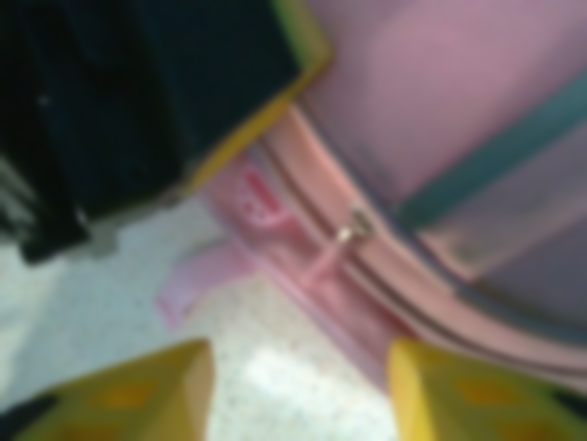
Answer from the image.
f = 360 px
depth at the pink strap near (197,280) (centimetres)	22.6
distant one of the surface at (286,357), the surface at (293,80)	surface at (286,357)
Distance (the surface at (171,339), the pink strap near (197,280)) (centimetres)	4.4
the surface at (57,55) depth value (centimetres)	6.9
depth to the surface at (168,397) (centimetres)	6.5
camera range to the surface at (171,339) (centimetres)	23.2
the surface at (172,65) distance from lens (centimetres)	7.1
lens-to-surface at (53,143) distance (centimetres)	6.7
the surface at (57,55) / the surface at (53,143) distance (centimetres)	1.8
